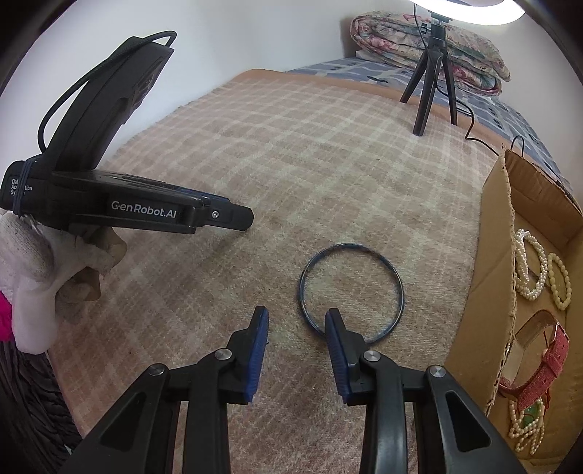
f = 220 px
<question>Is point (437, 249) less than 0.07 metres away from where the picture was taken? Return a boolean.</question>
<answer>false</answer>
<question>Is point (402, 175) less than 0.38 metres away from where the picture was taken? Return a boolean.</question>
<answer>true</answer>
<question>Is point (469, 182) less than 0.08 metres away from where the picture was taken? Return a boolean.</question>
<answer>false</answer>
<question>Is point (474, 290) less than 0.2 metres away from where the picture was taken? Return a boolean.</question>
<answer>true</answer>
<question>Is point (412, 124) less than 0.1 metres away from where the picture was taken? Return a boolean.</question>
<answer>false</answer>
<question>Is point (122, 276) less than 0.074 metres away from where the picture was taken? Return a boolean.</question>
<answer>false</answer>
